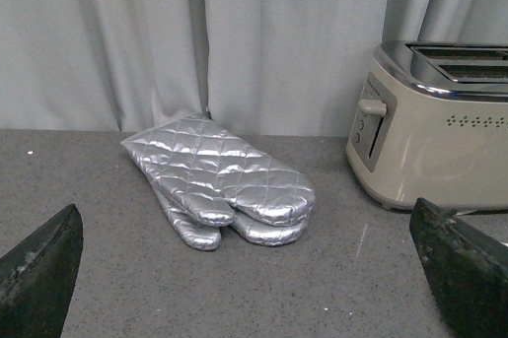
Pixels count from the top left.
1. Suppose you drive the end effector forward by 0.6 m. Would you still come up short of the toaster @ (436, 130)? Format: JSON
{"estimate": false}
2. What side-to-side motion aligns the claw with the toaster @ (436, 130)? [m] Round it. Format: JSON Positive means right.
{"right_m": 0.25}
